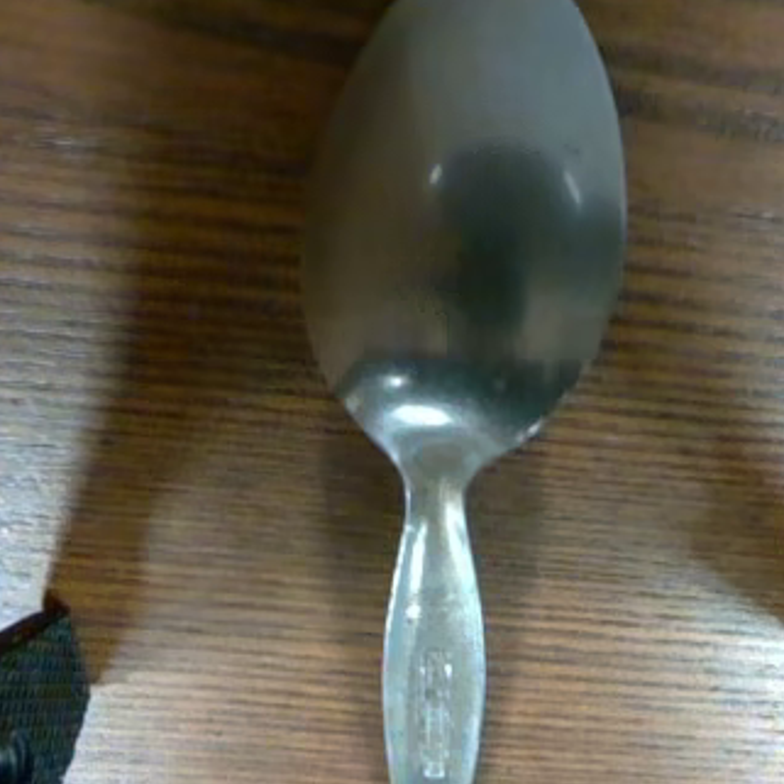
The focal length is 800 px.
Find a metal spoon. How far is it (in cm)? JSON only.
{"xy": [465, 250], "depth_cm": 6.6}
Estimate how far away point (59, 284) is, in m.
0.08
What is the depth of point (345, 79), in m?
0.07
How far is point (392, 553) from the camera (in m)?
0.09
